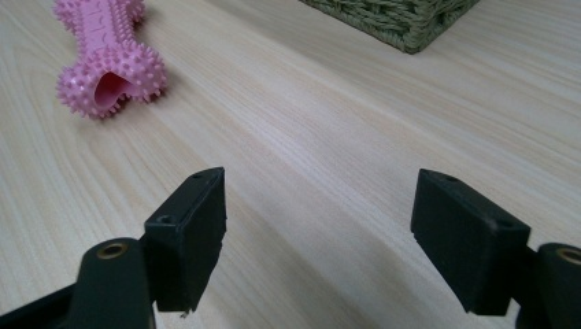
Measure how far the point at (339,255) and the point at (350,56) are from each other. Measure in centimetres. Return JSON.
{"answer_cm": 12.1}
What's the length of the vector from the point at (307,15) to the point at (429,158) (centimetres)? Return JSON.
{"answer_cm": 13.2}
what depth is the point at (307,15) at
Measure in centimetres. Return JSON.
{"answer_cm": 20.8}
What's the as-the-crow-flies distance from the point at (43,156) to the point at (251,280) (centimetres)? Return JSON.
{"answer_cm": 14.4}
